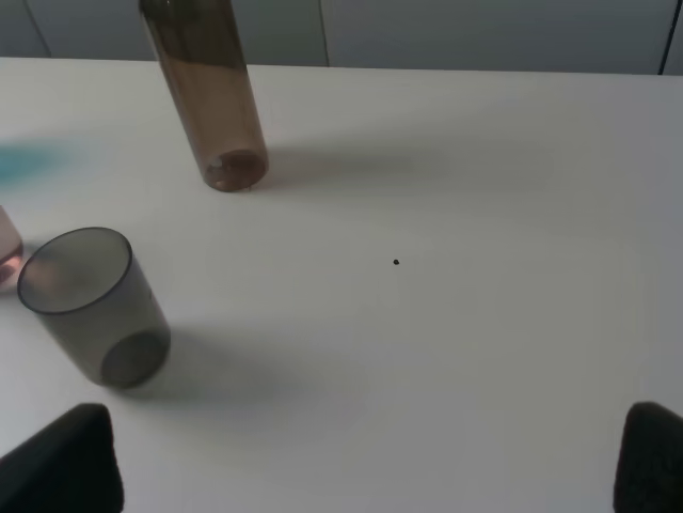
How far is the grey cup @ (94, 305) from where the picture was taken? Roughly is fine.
Roughly 350mm.
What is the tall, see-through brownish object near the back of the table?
A tall cup or tumbler
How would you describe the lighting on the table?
Soft and fairly dim, with blurry shadows
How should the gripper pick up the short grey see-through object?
Grip it gently around its sides and keep it upright so it doesn't tip over.
